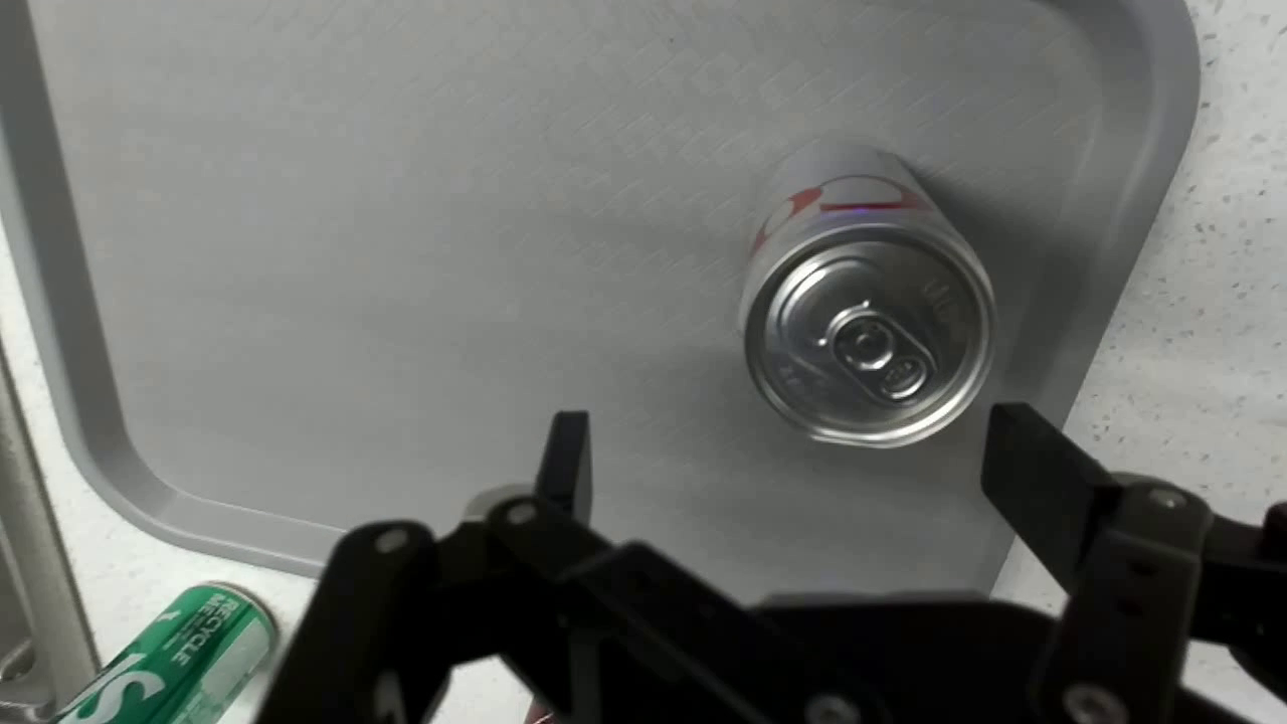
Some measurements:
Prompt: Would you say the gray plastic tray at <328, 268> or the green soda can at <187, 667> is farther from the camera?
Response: the green soda can

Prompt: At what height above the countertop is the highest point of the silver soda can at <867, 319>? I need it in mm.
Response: ~110 millimetres

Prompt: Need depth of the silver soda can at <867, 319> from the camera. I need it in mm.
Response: ~156 millimetres

